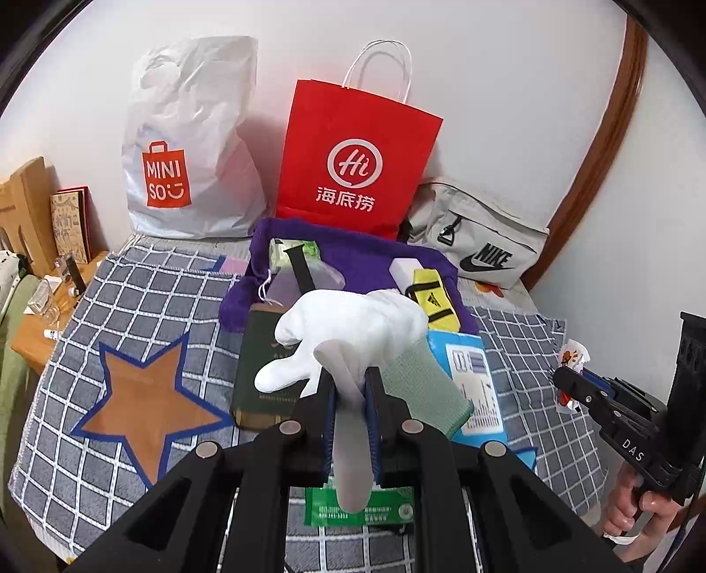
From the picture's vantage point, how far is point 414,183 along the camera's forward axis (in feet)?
1.345

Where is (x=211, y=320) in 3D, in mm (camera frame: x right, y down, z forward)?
(-170, 18, 306)

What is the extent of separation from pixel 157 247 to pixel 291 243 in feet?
0.753

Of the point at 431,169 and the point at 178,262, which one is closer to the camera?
the point at 178,262

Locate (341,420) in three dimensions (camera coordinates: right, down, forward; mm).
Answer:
(-3, 49, 111)

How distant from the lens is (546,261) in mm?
646

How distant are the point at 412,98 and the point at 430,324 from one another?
0.417 metres

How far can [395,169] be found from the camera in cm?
39.0

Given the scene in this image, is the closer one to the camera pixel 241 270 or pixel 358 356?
pixel 358 356

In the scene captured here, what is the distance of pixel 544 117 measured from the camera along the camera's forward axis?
38.2cm

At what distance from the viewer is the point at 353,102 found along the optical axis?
0.309m

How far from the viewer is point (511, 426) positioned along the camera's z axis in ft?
1.034

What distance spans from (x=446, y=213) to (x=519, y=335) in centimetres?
28.4

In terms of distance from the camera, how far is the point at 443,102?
15.50 inches

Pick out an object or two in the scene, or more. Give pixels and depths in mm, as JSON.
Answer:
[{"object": "purple cloth", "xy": [353, 260], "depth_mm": 460}, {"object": "white MINISO bag", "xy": [185, 146], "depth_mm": 254}, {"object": "yellow mini bag", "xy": [435, 300], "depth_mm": 392}, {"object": "packet", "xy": [574, 357], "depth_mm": 158}, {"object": "green knitted cuff", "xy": [428, 389], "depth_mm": 138}, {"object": "dark green book", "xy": [253, 341], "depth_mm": 244}]

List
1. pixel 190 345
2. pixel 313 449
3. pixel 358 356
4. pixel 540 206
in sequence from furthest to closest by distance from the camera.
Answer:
pixel 540 206 → pixel 190 345 → pixel 358 356 → pixel 313 449

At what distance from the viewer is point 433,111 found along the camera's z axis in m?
0.410

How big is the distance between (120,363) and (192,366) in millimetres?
97
